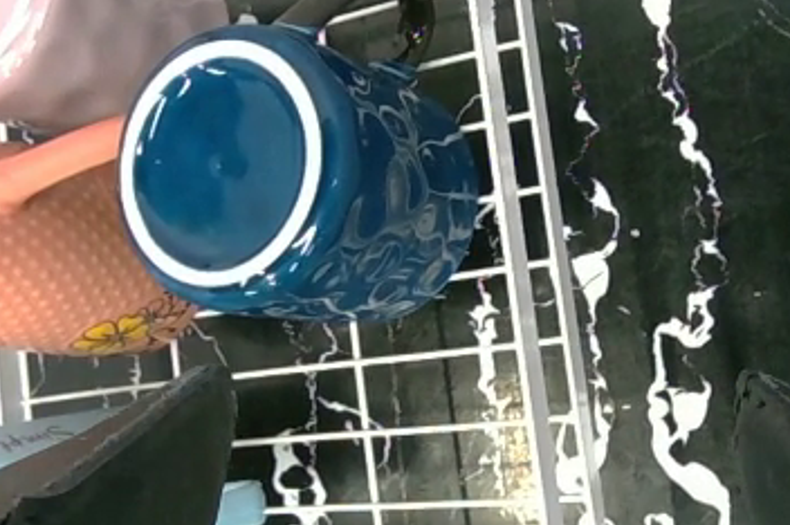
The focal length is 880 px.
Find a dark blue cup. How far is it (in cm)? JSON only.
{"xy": [295, 185], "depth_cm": 23.7}
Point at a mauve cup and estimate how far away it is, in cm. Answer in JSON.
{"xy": [32, 5], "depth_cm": 27.4}
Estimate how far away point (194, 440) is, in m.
0.132
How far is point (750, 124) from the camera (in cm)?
31.9
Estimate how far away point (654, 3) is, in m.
0.333
